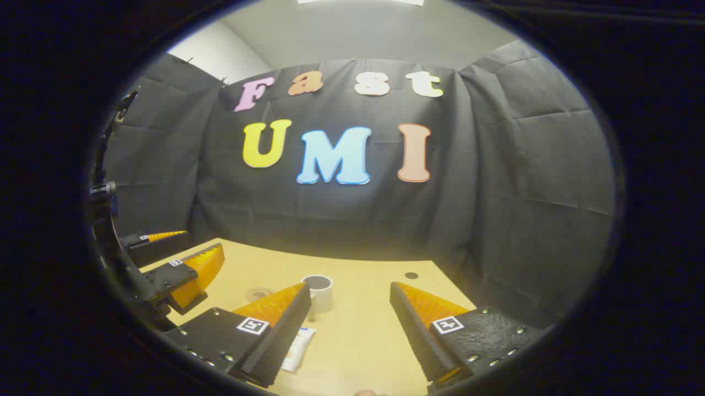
What's the length of the vector from the coaster at (x=259, y=294) to the white cup at (x=319, y=292)? approx. 20.2 cm
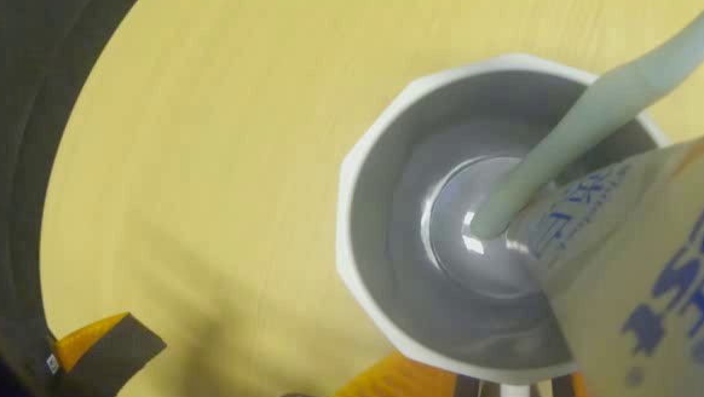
What's the length of the vector from the spot at pixel (x=228, y=104) to the spot at pixel (x=324, y=301)? approx. 18.0 cm
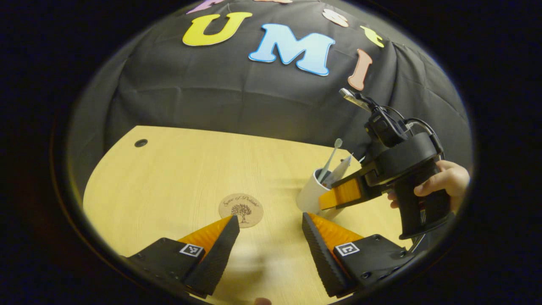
What's the length of the vector from the round cork coaster at (x=241, y=210) to the pale wooden desk at (x=178, y=169)? approx. 21.9 cm
